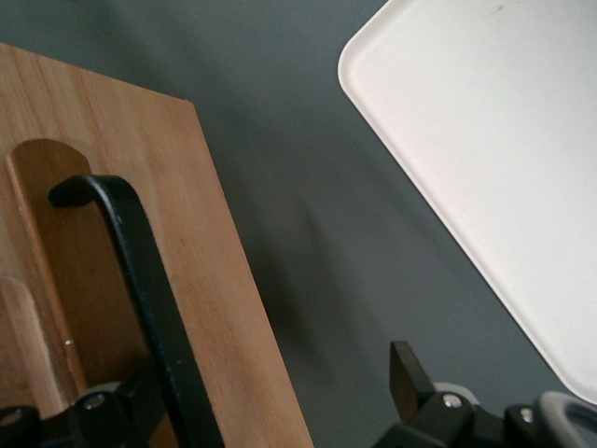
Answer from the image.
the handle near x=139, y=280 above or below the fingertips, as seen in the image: above
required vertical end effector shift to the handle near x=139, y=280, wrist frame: up by 4.2cm
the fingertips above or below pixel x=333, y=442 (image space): above
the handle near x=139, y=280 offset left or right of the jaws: left by 3.9cm
